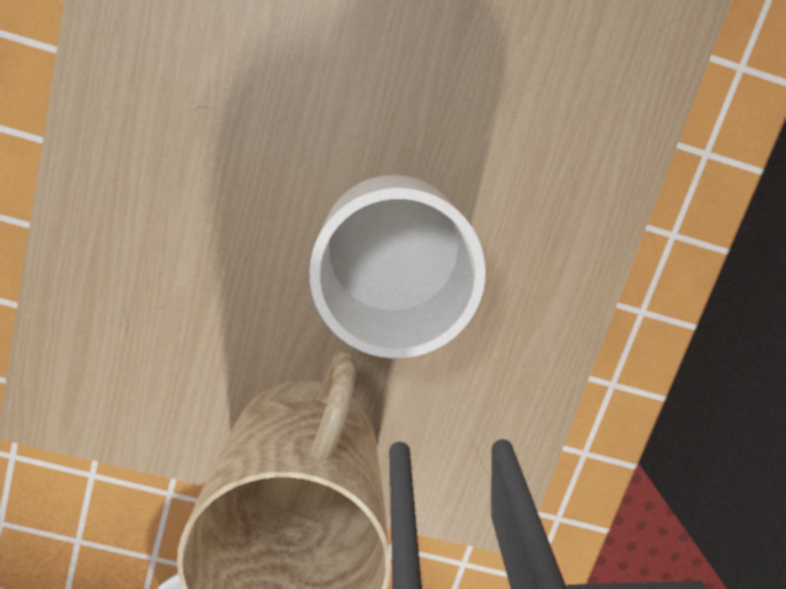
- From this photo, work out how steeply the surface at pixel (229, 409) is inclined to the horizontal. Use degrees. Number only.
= 0
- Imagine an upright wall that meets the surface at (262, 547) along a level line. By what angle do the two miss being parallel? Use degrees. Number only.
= 3
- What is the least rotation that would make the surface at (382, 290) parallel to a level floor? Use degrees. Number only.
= 0
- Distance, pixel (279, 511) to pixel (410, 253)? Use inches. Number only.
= 6.6
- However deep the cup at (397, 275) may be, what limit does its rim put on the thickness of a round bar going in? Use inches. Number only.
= 2.8
